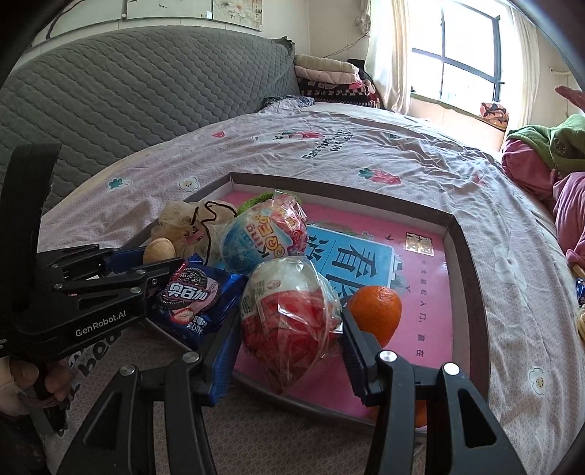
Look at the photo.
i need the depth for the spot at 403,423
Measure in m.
roughly 0.04 m
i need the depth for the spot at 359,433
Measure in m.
roughly 0.09 m
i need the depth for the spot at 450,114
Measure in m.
roughly 1.69 m
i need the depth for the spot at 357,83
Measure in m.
roughly 1.33 m
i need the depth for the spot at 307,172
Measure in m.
roughly 0.36 m
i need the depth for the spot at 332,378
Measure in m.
roughly 0.12 m
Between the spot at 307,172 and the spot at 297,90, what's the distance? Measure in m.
roughly 1.63 m
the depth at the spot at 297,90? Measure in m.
roughly 1.46 m
